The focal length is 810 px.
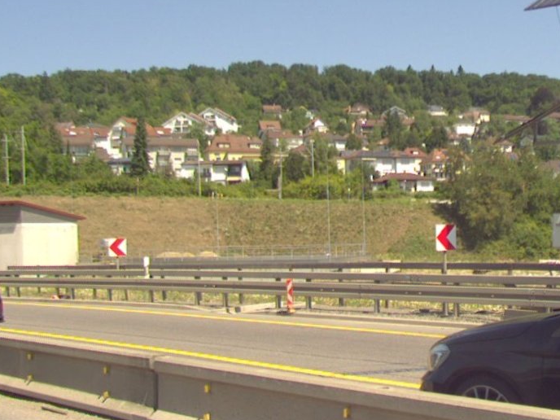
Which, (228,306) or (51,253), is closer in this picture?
(228,306)

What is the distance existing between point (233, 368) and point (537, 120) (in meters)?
7.66

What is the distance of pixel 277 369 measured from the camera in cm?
1047

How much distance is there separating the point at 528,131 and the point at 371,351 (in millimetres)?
5683

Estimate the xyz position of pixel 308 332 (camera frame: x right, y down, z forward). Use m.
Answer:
(0.56, 2.22, 15.09)

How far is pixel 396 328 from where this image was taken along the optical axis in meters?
15.2

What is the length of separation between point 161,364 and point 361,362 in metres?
2.71

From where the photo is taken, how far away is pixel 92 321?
763 inches

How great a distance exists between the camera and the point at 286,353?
39.8 ft

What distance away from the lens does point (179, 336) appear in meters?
15.1

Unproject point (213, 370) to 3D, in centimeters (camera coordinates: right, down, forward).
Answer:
(-83, 203, 1064)

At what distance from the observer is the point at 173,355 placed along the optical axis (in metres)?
12.2

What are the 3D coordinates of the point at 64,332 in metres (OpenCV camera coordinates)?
(-4.23, 2.39, 16.73)

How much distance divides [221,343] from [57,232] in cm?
4261

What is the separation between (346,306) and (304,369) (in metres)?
10.3

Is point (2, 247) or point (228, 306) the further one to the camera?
point (2, 247)

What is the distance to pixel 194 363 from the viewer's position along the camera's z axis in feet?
36.9

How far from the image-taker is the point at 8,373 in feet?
29.3

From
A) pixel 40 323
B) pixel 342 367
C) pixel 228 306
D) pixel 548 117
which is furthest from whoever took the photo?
pixel 228 306

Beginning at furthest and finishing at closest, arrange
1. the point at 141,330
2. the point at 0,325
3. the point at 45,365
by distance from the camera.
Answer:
the point at 141,330 > the point at 0,325 > the point at 45,365

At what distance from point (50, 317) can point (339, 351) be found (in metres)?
11.7

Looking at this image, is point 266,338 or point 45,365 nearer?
point 45,365

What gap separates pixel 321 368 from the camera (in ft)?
34.7
